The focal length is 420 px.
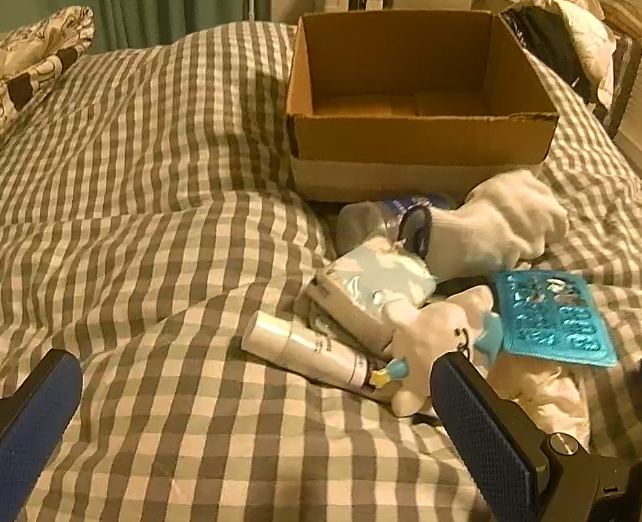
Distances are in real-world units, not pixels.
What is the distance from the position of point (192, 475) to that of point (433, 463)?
0.310 ft

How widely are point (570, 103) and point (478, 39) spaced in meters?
0.146

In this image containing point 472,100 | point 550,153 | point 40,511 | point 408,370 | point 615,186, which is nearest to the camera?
point 40,511

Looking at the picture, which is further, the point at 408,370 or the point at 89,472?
the point at 408,370

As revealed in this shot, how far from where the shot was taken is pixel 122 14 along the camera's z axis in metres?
1.797

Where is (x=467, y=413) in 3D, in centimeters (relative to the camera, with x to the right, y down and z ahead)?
(3.5, 3.5, 9.1)

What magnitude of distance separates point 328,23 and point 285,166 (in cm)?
16.9

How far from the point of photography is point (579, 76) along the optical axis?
105.8 centimetres

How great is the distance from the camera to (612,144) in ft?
1.378

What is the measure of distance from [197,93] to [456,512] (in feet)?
1.352

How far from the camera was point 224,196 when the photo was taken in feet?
1.042

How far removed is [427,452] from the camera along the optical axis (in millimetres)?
178

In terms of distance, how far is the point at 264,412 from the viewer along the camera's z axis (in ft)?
0.533

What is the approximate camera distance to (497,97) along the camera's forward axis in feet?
1.324

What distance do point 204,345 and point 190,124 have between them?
25.8 centimetres

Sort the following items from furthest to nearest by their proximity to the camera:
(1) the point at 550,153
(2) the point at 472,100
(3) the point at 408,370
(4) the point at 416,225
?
1. (2) the point at 472,100
2. (1) the point at 550,153
3. (4) the point at 416,225
4. (3) the point at 408,370

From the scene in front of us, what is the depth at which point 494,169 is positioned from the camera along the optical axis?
31.7 centimetres

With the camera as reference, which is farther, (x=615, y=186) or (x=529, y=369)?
(x=615, y=186)

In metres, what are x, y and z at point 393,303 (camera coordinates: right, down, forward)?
(0.034, 0.020, 0.197)

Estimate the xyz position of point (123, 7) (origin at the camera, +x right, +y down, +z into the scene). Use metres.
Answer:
(-1.012, -1.352, 1.777)

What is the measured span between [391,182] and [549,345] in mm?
185

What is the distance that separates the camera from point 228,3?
6.257 ft

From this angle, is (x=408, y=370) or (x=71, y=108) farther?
(x=71, y=108)
